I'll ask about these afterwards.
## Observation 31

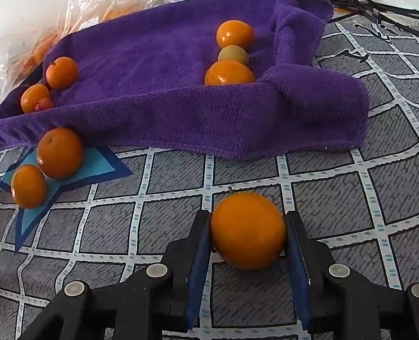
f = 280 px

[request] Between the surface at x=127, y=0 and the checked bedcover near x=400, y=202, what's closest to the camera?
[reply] the checked bedcover near x=400, y=202
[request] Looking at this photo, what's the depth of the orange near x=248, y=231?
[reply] 10.1 cm
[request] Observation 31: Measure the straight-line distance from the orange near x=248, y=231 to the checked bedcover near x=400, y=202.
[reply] 7.8 cm
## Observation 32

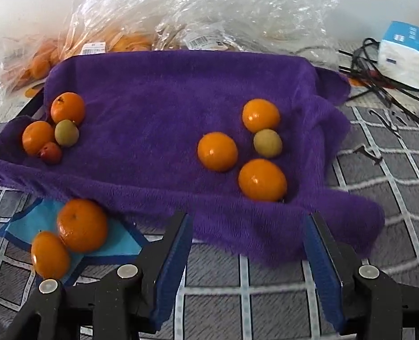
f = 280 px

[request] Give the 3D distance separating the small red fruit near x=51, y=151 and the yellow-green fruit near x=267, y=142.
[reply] 20.8 cm
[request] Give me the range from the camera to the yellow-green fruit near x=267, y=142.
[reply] 22.1 cm
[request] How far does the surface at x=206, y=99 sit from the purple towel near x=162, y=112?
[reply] 5.0 cm
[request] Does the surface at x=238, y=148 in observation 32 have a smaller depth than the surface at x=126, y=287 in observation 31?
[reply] nope
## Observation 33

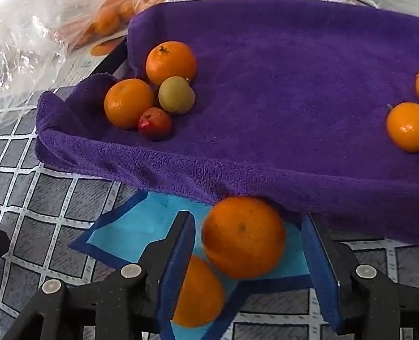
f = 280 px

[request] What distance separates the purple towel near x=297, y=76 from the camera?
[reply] 20.2 cm
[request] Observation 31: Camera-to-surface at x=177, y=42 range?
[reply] 28.5 cm
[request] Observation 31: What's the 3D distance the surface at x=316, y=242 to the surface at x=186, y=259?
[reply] 4.5 cm
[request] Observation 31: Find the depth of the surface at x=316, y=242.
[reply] 9.0 cm
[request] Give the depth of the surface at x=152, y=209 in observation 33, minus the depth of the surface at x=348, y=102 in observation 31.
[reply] 3.3 cm
